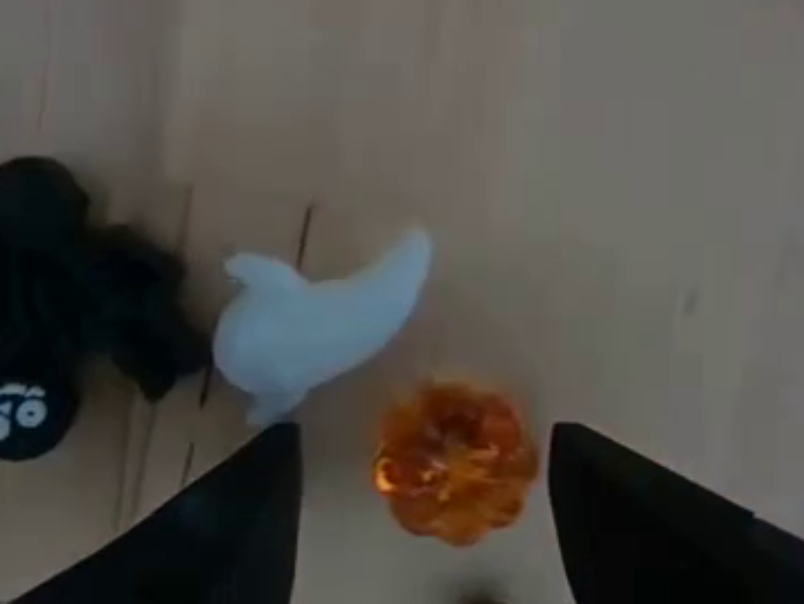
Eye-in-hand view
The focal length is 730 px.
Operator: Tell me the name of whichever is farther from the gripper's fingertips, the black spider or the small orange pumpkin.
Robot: the black spider
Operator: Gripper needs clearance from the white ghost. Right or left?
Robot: right
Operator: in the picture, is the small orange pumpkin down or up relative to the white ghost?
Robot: down
